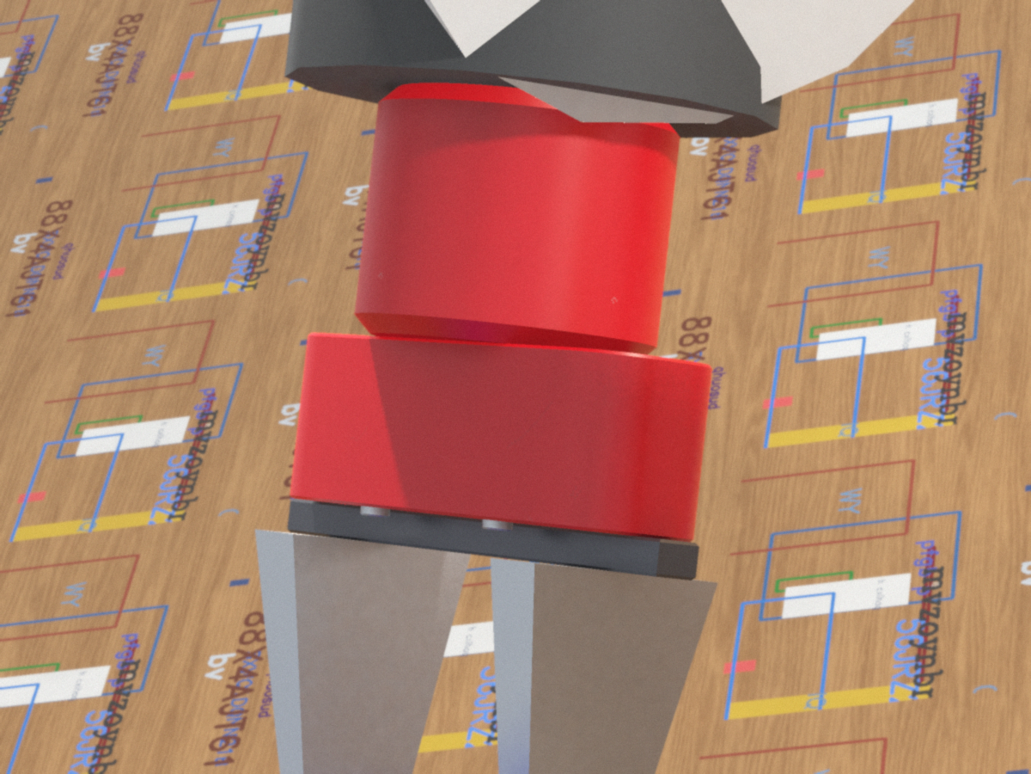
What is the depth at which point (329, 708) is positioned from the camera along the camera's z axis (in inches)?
28.86

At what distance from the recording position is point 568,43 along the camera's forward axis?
0.68m

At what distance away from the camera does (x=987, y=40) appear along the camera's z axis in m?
3.21

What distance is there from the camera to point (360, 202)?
3.26 metres

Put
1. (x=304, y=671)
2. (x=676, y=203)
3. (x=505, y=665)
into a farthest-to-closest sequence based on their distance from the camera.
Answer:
(x=676, y=203) → (x=304, y=671) → (x=505, y=665)

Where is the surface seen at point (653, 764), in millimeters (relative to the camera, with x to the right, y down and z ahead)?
(22, 61, 695)

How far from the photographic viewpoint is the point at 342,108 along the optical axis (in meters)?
3.38

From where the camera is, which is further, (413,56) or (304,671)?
(304,671)

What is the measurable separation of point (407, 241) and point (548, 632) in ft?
0.23

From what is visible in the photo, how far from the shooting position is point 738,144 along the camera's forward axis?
318.3 centimetres

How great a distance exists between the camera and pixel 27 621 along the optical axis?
115.55 inches

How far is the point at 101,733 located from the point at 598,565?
84.88 inches

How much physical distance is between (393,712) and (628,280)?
0.304 ft

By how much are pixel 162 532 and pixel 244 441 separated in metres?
0.10

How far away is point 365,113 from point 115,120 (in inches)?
8.87

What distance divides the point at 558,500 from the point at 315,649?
0.230ft

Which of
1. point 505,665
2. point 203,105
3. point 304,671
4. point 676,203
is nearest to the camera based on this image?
point 505,665

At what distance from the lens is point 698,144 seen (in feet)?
10.49

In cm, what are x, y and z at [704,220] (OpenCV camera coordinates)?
(13.7, -12.1, 311.4)

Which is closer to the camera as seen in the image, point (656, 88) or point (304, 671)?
point (656, 88)

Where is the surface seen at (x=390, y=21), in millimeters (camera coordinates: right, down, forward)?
(-20, -58, 686)

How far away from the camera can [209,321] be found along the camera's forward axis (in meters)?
3.18
